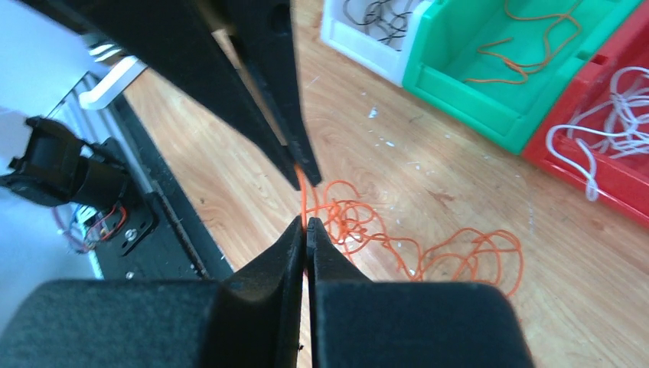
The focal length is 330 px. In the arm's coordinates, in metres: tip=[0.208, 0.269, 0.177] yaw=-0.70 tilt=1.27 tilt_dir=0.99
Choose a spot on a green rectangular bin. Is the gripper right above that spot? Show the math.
Green rectangular bin: at (503, 109)
Spot straight below the gripper: (384, 269)
Offset right in the picture: about 0.111 m
Offset up in the picture: about 0.109 m
Picture right, in the arm's axes = (cos(yaw), sin(yaw)) = (cos(-0.70), sin(-0.70)) = (0.765, -0.644)
Picture up, in the arm's axes = (-sin(yaw), cos(yaw)) = (0.644, 0.765)
Move = offset right * picture right + offset up * picture up = 0.111 * (0.765, -0.644) + 0.109 * (0.644, 0.765) = (0.155, 0.012) m
Target = tip + move = (0.208, 0.269) + (0.155, 0.012) = (0.363, 0.281) m
Distance to move = sqrt(0.155^2 + 0.012^2) = 0.155 m
Lined up (within 0.02 m)? 0.155 >= 0.02, so no
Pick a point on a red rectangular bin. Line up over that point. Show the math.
Red rectangular bin: at (623, 174)
Spot straight below the gripper: (384, 269)
Offset right in the picture: about 0.169 m
Offset up in the picture: about 0.045 m
Picture right, in the arm's axes = (cos(yaw), sin(yaw)) = (cos(-0.70), sin(-0.70)) = (0.765, -0.644)
Picture up, in the arm's axes = (-sin(yaw), cos(yaw)) = (0.644, 0.765)
Move = offset right * picture right + offset up * picture up = 0.169 * (0.765, -0.644) + 0.045 * (0.644, 0.765) = (0.158, -0.074) m
Target = tip + move = (0.208, 0.269) + (0.158, -0.074) = (0.366, 0.195) m
Distance to move = sqrt(0.158^2 + (-0.074)^2) = 0.174 m
Lined up already (within 0.02 m)? 0.174 >= 0.02, so no
